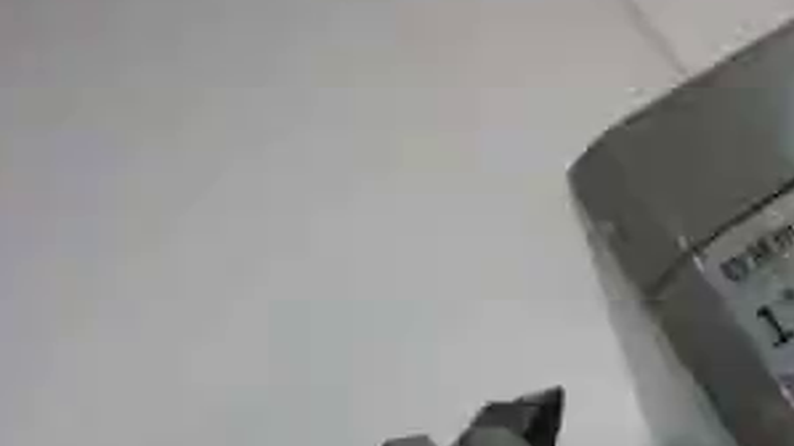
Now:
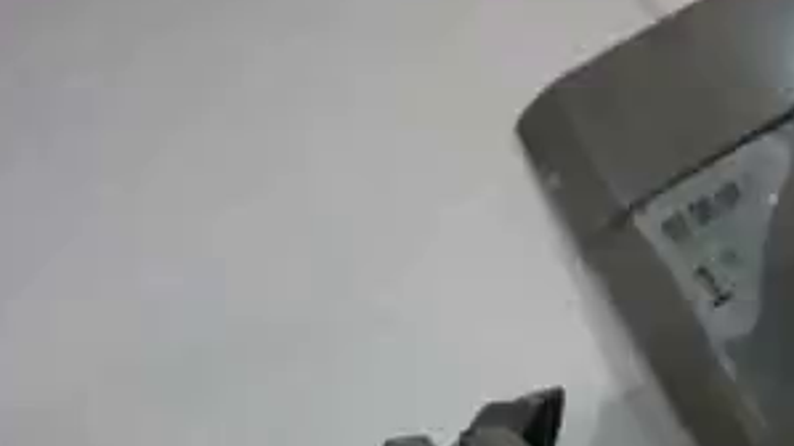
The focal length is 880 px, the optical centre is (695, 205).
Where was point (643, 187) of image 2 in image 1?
[701, 229]
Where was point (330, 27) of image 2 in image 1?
[359, 94]
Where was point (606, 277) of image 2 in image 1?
[666, 321]
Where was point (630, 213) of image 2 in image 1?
[690, 255]
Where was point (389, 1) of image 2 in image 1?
[416, 67]
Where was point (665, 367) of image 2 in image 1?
[729, 409]
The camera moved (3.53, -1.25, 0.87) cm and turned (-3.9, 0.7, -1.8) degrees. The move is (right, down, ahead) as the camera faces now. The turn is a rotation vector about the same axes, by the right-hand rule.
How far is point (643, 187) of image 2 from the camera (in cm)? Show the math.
In image 1: (701, 229)
Lens distortion: small
Without the rotation = (701, 229) rotated by (3.9, -0.7, 1.8) degrees = (690, 169)
Disparity in x = 690 - 643 = 47 px
Pixels from centre = 690 - 695 = -5 px
Depth = (focal length * move right - pixels from centre * move ahead) / disparity = (880 * 3.53 - (-5) * 0.87) / 47 = (3106.4 - (-4.35)) / 47 = 3110.75 / 47 = 66.2 cm
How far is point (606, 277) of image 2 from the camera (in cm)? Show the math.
In image 1: (666, 321)
Lens distortion: small
Without the rotation = (666, 321) rotated by (3.9, -0.7, 1.8) degrees = (653, 259)
Disparity in x = 653 - 606 = 47 px
Pixels from centre = 653 - 695 = -42 px
Depth = (focal length * move right - pixels from centre * move ahead) / disparity = (880 * 3.53 - (-42) * 0.87) / 47 = (3106.4 - (-36.54)) / 47 = 3142.94 / 47 = 66.9 cm
